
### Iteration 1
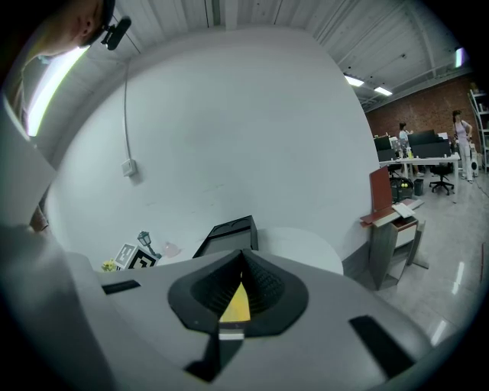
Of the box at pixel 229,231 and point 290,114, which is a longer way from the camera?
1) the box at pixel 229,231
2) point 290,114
2)
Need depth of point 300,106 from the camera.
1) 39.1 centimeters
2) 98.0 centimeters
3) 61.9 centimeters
3)
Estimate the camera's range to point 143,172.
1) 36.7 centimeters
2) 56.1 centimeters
2)
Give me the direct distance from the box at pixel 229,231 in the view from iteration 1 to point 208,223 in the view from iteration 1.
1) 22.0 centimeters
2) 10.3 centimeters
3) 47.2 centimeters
1)
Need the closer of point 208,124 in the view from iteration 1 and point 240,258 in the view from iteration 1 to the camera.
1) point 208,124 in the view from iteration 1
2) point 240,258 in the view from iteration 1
2)

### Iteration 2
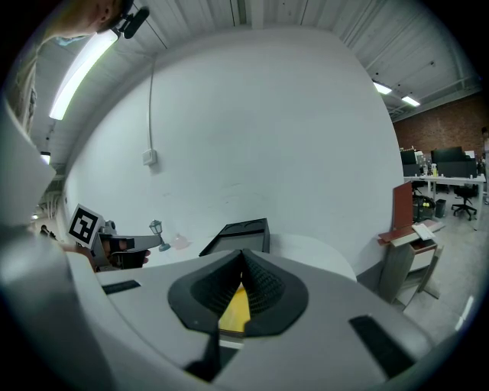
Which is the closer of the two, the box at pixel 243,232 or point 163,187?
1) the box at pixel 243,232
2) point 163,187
1)
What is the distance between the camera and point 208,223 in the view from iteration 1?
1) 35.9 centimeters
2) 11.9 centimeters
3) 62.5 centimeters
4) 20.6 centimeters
3)
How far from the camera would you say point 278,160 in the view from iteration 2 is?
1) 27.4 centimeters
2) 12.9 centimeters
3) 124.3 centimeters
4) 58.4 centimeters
4)
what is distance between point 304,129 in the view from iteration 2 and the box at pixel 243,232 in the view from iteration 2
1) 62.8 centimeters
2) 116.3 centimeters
1)
